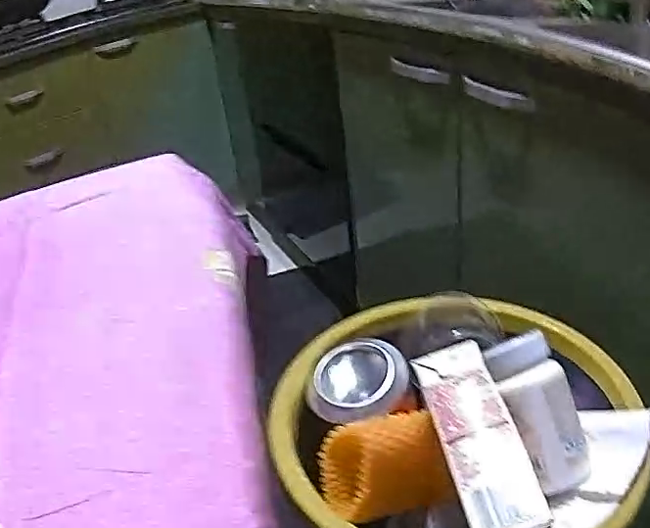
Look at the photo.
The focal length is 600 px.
Input: Which is the more faraway one, the spot at pixel [387, 145] or the spot at pixel [505, 312]?
Output: The spot at pixel [387, 145].
Input: What's the 3D distance the spot at pixel [108, 278] to the spot at pixel [505, 312] in cm?
Output: 29 cm.
Input: Distance of the spot at pixel [314, 251] from the lens in cm?
Output: 167 cm.
Input: Tell me the distance from the viewpoint to the spot at pixel [403, 480]. I need it in cm.
Output: 30 cm.
Input: Which one is deeper in the image, the spot at pixel [108, 278] or the spot at pixel [376, 304]?
Output: The spot at pixel [376, 304].
Input: Next, the distance between the spot at pixel [376, 304] and the spot at pixel [403, 480]. I need it in cm.
Output: 107 cm.
Input: At what distance from the camera does the spot at pixel [146, 8] appear in cm?
Output: 186 cm.
